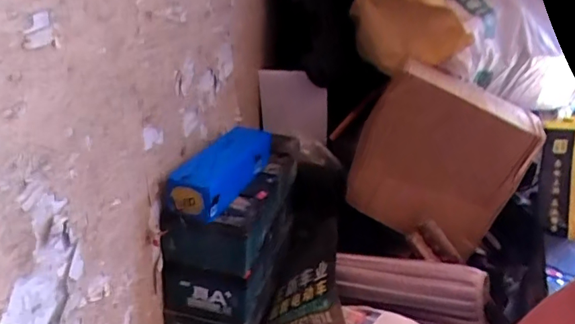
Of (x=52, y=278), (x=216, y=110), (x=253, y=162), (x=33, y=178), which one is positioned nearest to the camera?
(x=33, y=178)

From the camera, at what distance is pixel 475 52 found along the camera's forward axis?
1.17 metres

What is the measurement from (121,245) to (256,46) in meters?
0.77

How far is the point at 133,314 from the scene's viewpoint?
2.613 feet

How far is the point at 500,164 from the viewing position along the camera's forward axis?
1.05 meters

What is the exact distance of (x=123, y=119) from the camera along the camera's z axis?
2.362 ft

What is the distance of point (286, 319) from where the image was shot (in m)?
1.02

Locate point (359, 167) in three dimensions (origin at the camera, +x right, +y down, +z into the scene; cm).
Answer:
(16.2, 1.3, 113.6)

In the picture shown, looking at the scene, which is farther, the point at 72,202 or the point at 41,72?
the point at 72,202

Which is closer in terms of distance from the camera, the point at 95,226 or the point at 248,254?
the point at 95,226

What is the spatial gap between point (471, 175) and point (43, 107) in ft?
2.81

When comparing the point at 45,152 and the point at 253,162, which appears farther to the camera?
the point at 253,162

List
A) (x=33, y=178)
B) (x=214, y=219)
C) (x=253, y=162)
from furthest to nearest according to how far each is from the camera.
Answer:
(x=253, y=162), (x=214, y=219), (x=33, y=178)

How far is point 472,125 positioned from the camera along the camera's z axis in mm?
1063

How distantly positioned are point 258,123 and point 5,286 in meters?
0.91

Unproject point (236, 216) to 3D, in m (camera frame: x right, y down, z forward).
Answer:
(-0.092, 0.098, 0.893)

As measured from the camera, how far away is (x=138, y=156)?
0.76m

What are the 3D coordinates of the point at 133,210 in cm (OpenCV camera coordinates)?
(-23.2, 7.2, 75.3)

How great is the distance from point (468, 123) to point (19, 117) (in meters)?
0.87

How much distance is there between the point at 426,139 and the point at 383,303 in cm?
36.1

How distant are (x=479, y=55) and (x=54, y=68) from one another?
3.188 ft

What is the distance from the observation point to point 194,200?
848 millimetres

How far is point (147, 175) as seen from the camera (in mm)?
790
